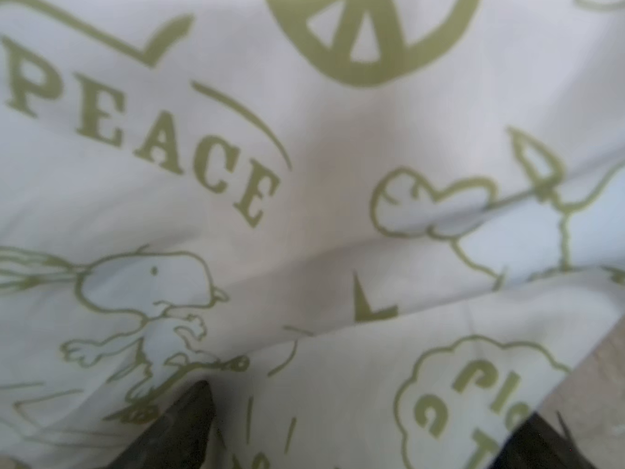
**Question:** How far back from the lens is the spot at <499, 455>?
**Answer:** Approximately 8.1cm

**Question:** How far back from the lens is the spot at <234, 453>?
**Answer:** Approximately 9.3cm

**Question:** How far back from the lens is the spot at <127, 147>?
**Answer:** Approximately 6.7cm

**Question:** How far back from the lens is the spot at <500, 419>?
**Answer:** Approximately 6.8cm

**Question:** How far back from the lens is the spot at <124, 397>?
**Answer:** Approximately 10.1cm

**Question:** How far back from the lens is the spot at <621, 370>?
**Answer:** Approximately 8.8cm

